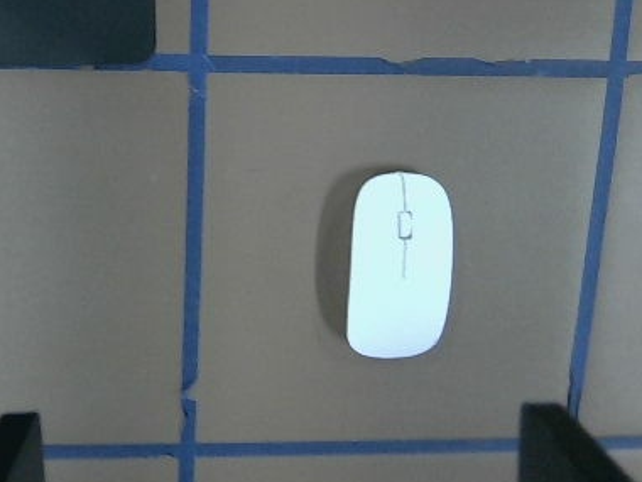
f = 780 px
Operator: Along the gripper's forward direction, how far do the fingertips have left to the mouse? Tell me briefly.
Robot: I'd say 27.8 centimetres.
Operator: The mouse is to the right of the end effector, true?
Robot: yes
